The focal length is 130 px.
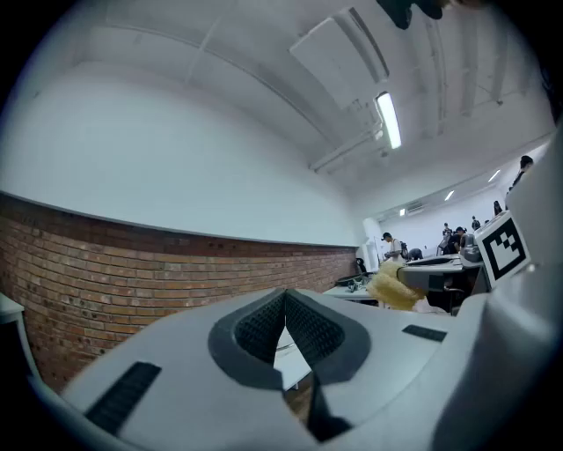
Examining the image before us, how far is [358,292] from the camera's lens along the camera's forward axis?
1379mm

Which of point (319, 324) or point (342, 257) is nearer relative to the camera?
point (319, 324)

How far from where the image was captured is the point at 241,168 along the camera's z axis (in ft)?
3.84

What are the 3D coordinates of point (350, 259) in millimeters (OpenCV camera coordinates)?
(1520, 786, 2764)

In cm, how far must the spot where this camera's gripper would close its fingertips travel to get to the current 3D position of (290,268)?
139.9

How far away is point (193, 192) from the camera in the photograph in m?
0.81

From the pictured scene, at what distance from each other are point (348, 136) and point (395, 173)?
5.689 ft

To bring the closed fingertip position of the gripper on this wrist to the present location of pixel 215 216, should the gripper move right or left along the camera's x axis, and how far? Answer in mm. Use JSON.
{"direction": "left", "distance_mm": 489}

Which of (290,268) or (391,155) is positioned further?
(391,155)

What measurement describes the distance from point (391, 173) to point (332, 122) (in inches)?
86.45

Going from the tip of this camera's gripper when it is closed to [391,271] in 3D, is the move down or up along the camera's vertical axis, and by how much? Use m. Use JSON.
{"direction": "down", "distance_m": 0.024}

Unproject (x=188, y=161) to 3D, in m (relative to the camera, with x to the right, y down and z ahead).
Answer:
(-0.714, -0.477, 0.826)

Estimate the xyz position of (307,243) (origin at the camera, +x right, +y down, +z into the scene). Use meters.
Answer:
(0.296, 0.231, 1.596)

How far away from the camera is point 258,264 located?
3.853ft

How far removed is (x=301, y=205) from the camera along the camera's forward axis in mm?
1689

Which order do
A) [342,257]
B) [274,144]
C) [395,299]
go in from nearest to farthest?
[395,299] < [274,144] < [342,257]

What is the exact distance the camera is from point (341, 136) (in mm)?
2159

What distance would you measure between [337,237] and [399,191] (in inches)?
87.89

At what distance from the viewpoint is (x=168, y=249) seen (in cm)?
71.6

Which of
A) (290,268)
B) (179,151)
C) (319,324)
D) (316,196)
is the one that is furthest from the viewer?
(316,196)

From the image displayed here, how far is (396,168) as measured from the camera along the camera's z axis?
8.792 ft

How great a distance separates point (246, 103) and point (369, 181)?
3392mm

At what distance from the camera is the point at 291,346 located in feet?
1.77

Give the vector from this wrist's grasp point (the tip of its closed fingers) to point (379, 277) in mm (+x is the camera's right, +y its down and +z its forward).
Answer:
(154, 36, 76)

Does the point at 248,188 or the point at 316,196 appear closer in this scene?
the point at 248,188

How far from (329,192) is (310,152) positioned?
2.787 ft

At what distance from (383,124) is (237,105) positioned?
87.42 inches
